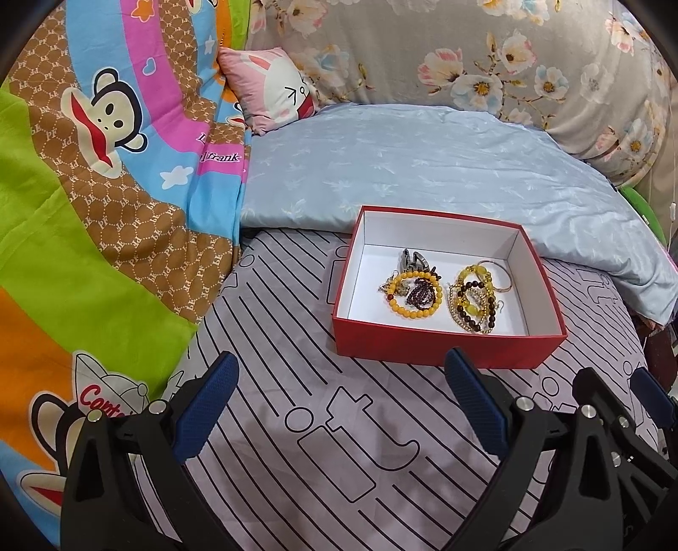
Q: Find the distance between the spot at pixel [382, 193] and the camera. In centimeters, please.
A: It's about 40.7 centimeters away.
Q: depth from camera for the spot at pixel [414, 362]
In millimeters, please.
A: Roughly 239 millimeters from the viewpoint.
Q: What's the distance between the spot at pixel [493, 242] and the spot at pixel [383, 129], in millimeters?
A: roughly 530 millimeters
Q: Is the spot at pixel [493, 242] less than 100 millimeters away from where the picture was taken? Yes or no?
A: No.
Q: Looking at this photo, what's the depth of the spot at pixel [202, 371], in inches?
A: About 9.5 inches.
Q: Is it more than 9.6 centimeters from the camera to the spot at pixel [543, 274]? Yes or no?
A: Yes.
